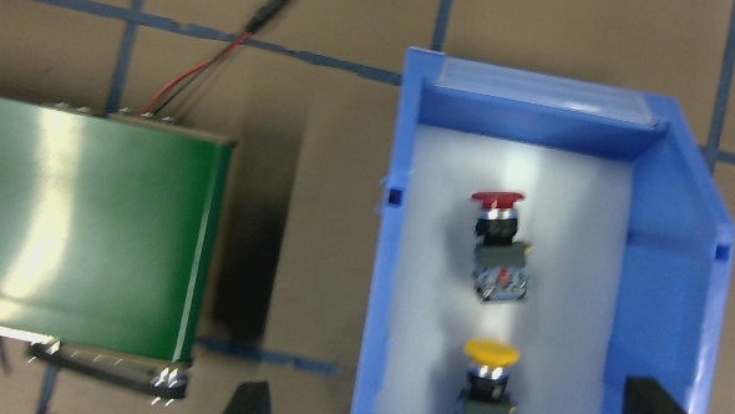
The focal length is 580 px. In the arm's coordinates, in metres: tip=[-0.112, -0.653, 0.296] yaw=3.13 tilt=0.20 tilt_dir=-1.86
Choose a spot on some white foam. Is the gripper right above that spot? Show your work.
White foam: pixel (574, 210)
Where the gripper would land: (400, 291)
Offset right in the image ≈ 0.132 m
Offset up in the image ≈ 0.058 m
Image right, in the arm's axes = (cos(yaw), sin(yaw)) = (cos(3.13), sin(3.13)) = (-1.000, 0.012)
Image up, in the arm's axes = (-sin(yaw), cos(yaw)) = (-0.012, -1.000)
Move = offset right · image right + offset up · image up = 0.132 · (-1.000, 0.012) + 0.058 · (-0.012, -1.000) = (-0.133, -0.056) m
New position = tip + move = (-0.112, -0.653) + (-0.133, -0.056) = (-0.245, -0.709) m
Length of the move = √((-0.133)² + (-0.056)²) = 0.144 m
Lined up (within 0.02 m)? 0.144 ≥ 0.02, so no
